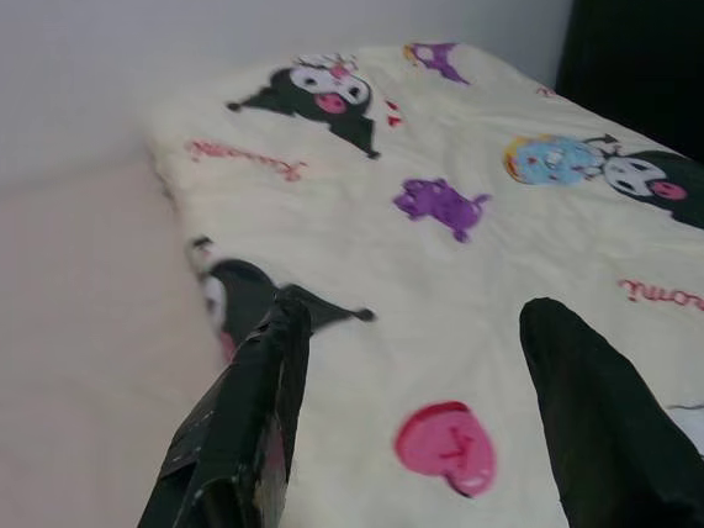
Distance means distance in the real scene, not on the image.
Give an estimate of the distance between pixel 534,206 and pixel 598,188. Tell me briefly.

As the crow flies, pixel 534,206 to pixel 598,188 is 95 millimeters.

Let me know the depth of pixel 613,140. Tell me briefly.

The camera is separated from pixel 613,140 by 692 millimeters.

Which of pixel 700,365 or pixel 181,276 is the shorter distance from the camera? Use a full sentence.

In the depth comparison of pixel 700,365 and pixel 181,276, the closer one is pixel 700,365.

What's the depth to pixel 614,160? Tell me briefly.

Pixel 614,160 lies at roughly 644 millimeters from the camera.

I want to know how far pixel 598,188 is from the camera. Tell me briefly.

Measured from the camera, pixel 598,188 is 600 millimeters away.

what is distance between pixel 614,160 and pixel 700,365
Use a full sentence.

Measured point to point, pixel 614,160 and pixel 700,365 are 339 millimeters apart.

